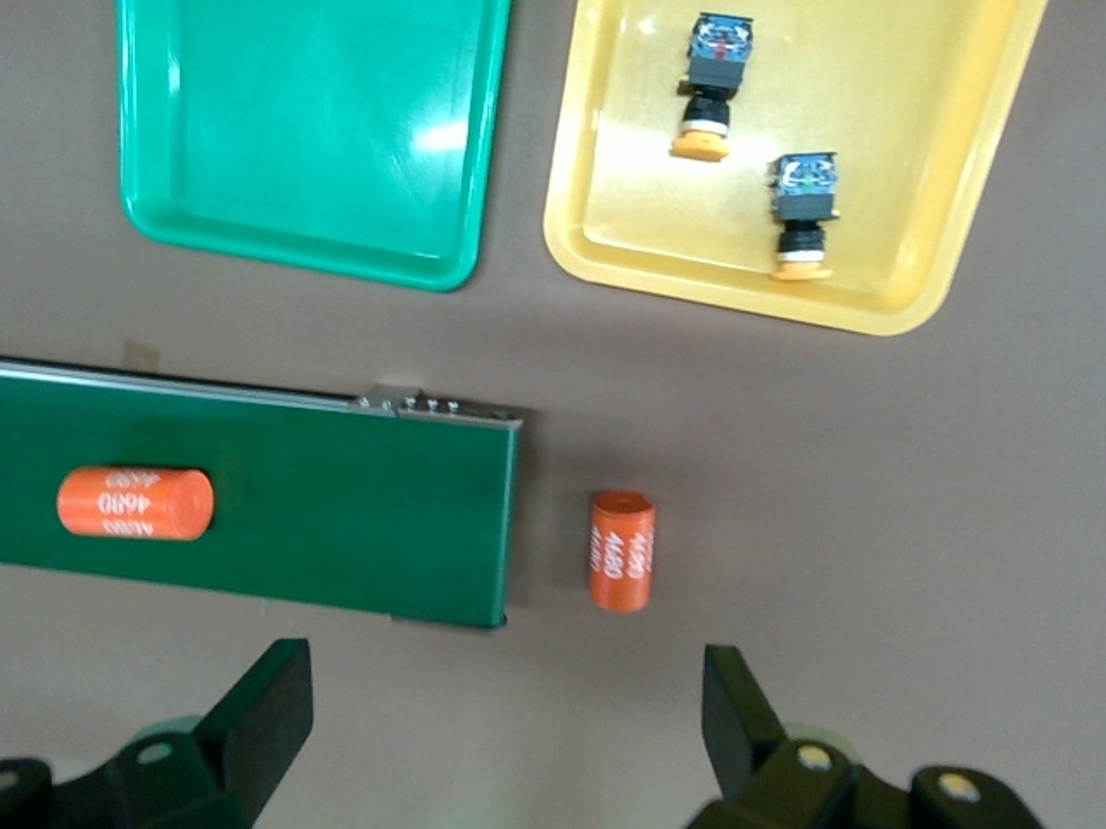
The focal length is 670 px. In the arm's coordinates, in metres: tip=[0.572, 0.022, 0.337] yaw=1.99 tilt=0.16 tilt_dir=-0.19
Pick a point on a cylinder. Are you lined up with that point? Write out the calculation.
Cylinder: pixel (121, 501)
Where the gripper would land: (580, 385)
Error right in the image ~ -0.296 m
Error up in the image ~ -0.061 m
Image right, in the arm's axes = (cos(yaw), sin(yaw)) = (cos(1.99), sin(1.99)) = (-0.407, 0.913)
Image up, in the arm's axes = (-sin(yaw), cos(yaw)) = (-0.913, -0.407)
Move = error right * image right + error up * image up = -0.296 * (-0.407, 0.913) + (-0.061) * (-0.913, -0.407) = (0.176, -0.245) m
Target = tip + move = (0.572, 0.022) + (0.176, -0.245) = (0.748, -0.223) m
Distance to move = sqrt(0.176**2 + (-0.245)**2) = 0.302 m
Lined up (within 0.02 m)? 0.302 >= 0.02, so no
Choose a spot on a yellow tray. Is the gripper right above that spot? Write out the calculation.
Yellow tray: pixel (892, 85)
Where the gripper would land: (580, 385)
Error right in the image ~ 0.200 m
Error up in the image ~ 0.199 m
Image right, in the arm's axes = (cos(yaw), sin(yaw)) = (cos(1.99), sin(1.99)) = (-0.407, 0.913)
Image up, in the arm's axes = (-sin(yaw), cos(yaw)) = (-0.913, -0.407)
Move = error right * image right + error up * image up = 0.200 * (-0.407, 0.913) + 0.199 * (-0.913, -0.407) = (-0.263, 0.102) m
Target = tip + move = (0.572, 0.022) + (-0.263, 0.102) = (0.309, 0.124) m
Distance to move = sqrt((-0.263)**2 + 0.102**2) = 0.282 m
Lined up (within 0.02 m)? 0.282 >= 0.02, so no
